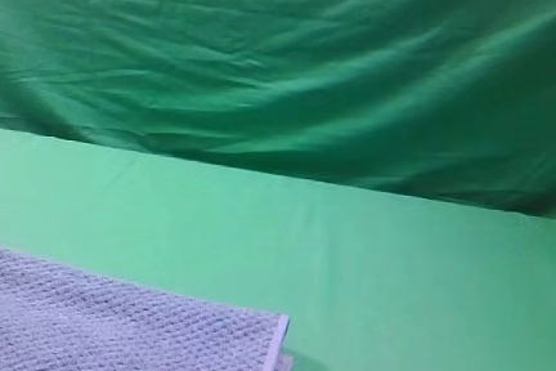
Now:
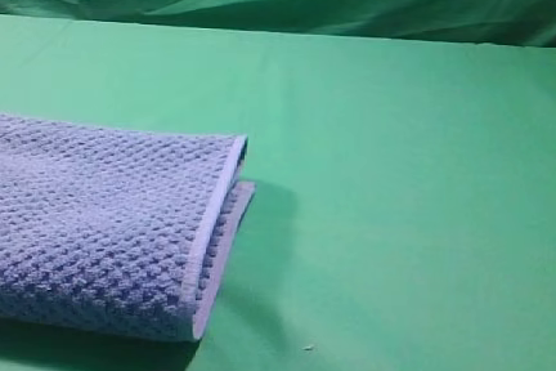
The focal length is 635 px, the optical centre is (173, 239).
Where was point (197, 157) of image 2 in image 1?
[245, 335]
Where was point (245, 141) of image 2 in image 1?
[287, 322]
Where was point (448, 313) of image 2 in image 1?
out of view
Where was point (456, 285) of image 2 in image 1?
out of view
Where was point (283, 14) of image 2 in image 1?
[329, 164]
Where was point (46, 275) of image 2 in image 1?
out of view
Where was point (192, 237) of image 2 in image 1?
out of view
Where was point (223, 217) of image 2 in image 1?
out of view
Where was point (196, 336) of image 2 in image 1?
out of view
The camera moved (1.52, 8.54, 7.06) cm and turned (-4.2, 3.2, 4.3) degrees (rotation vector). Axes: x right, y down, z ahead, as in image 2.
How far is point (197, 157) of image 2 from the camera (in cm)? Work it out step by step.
Same point in image 1: (245, 335)
Lens distortion: small
With the camera's turn undone = (245, 335) rotated by (4.2, -3.2, -4.3) degrees = (214, 283)
Parallax in y = 283 - 157 = 126 px
Pixels from centre = 283 - 239 = 44 px
Depth = (focal length · move down - pixels from centre · move ahead) / parallax = (635 · 8.54 - 44 · 7.06) / 126 = (5422.9 - 310.64) / 126 = 5112.26 / 126 = 40.6 cm
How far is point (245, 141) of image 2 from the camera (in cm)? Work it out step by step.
Same point in image 1: (287, 322)
Lens distortion: small
With the camera's turn undone = (287, 322) rotated by (4.2, -3.2, -4.3) degrees = (254, 267)
Parallax in y = 267 - 141 = 126 px
Pixels from centre = 267 - 239 = 28 px
Depth = (focal length · move down - pixels from centre · move ahead) / parallax = (635 · 8.54 - 28 · 7.06) / 126 = (5422.9 - 197.68) / 126 = 5225.22 / 126 = 41.5 cm
